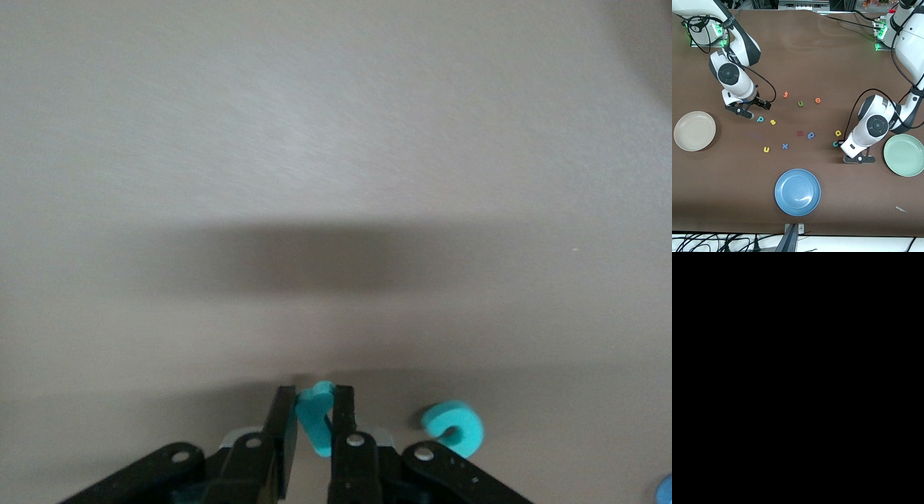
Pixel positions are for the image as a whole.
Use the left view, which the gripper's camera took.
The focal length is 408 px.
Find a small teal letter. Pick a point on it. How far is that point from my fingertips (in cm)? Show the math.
Where the fingertips would meet: at (313, 410), depth ~ 16.4 cm
Small teal letter: at (315, 425), depth ~ 15.6 cm
Forward = object depth - fingertip depth = 15.6 - 16.4 = -0.8 cm
Right of the fingertips ~ 0.1 cm
Down from the fingertips ~ 0.3 cm
Straight-line distance = sqrt(forward**2 + right**2 + down**2) = sqrt((-0.8)**2 + 0.1**2 + 0.3**2) = 0.9 cm
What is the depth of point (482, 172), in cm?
16.4
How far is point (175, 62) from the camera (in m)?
0.150
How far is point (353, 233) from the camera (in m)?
0.164
